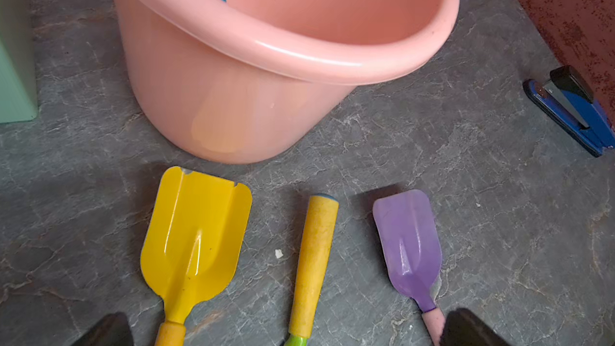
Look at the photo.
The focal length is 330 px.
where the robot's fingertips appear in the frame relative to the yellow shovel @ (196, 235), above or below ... below
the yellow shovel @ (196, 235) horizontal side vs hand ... left
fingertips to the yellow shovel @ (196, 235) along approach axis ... 132 millimeters
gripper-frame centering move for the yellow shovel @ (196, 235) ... 70 millimeters to the left, then 86 millimeters down
